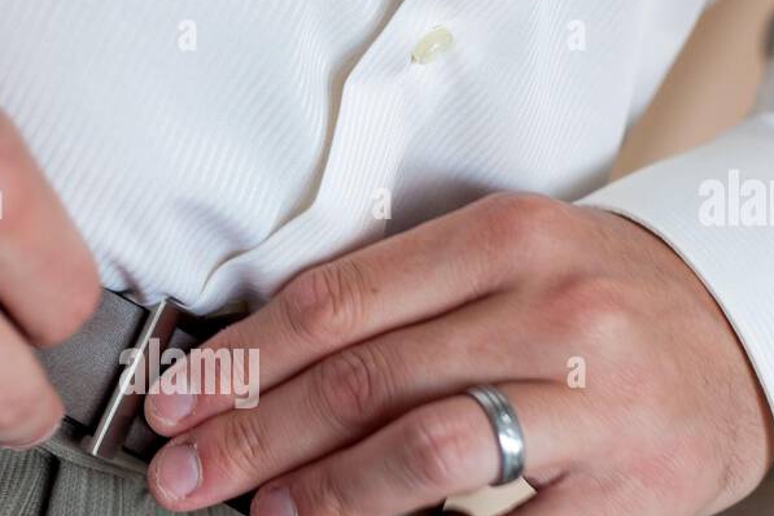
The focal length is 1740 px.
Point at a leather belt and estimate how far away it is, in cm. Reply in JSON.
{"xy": [132, 441], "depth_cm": 40.3}
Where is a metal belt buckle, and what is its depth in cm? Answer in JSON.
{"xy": [131, 388], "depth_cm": 39.3}
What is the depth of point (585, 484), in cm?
42.0
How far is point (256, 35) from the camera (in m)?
0.377
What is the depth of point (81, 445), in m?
0.401
